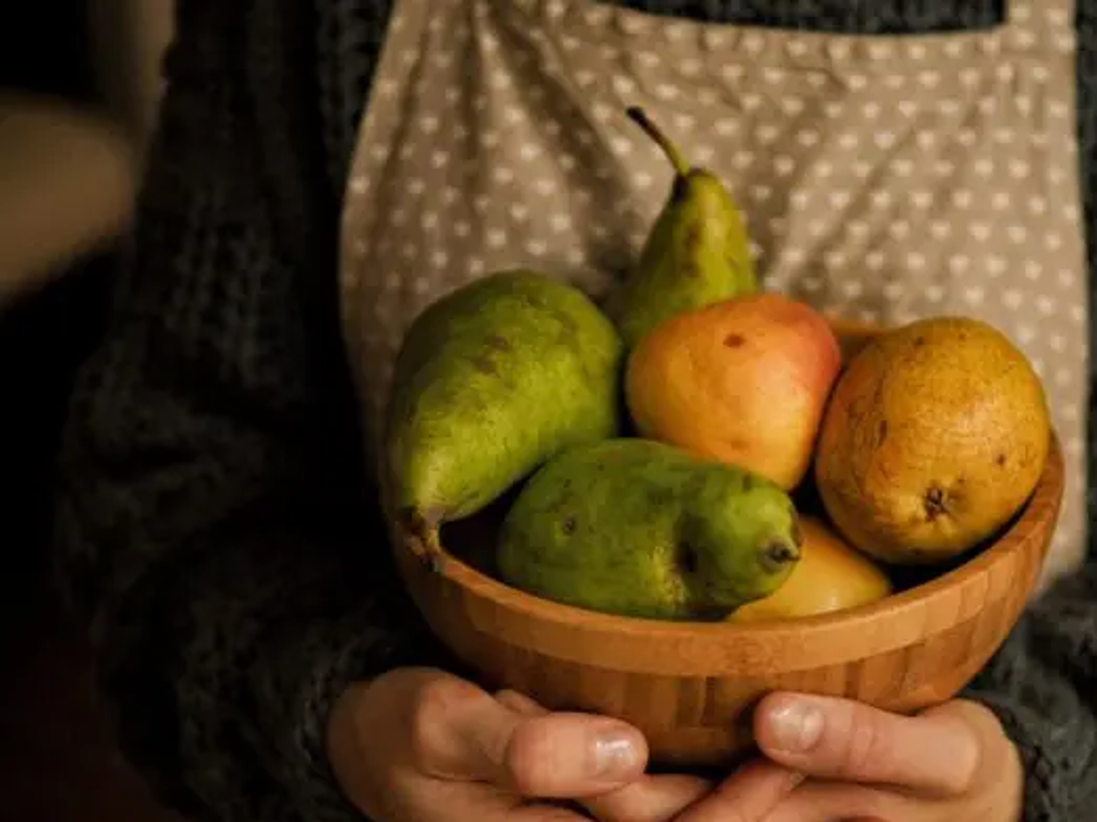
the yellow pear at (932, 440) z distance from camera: 71.8 centimetres
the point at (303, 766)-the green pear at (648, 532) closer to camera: the green pear at (648, 532)
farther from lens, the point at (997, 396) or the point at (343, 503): the point at (343, 503)
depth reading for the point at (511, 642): 69.6 centimetres
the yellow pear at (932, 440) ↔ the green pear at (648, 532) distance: 9.2 centimetres
